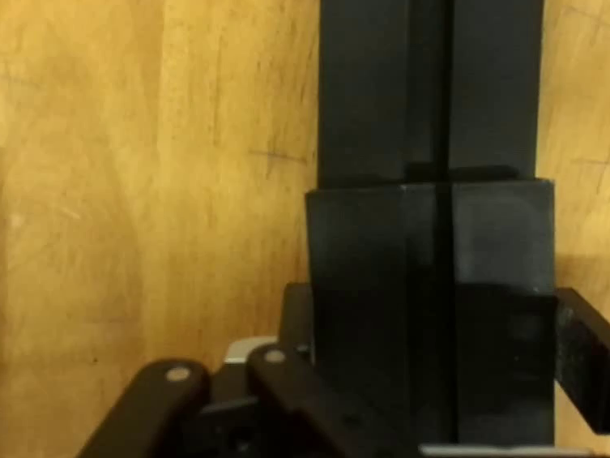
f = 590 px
As seen in the photo, which lies farther from the camera: the spot at pixel <510, 293> or the spot at pixel <1, 23>? -> The spot at pixel <1, 23>.
What distance separates the spot at pixel <538, 196> from the camera? A rough figure will do. -> 6 inches.
quick q: the spot at pixel <544, 191> farther from cam than the spot at pixel <201, 296>? -> No.
camera to the spot at pixel <53, 187> distance pls
A rough figure will do. -> 7 inches.
Tell me the distance between the camera and the spot at pixel <519, 441>. A rough figure will do. -> 6 inches.
Give the 3D distance separating the spot at pixel <1, 23> and the spot at pixel <544, 191>. A rough figure will do. -> 6 inches.
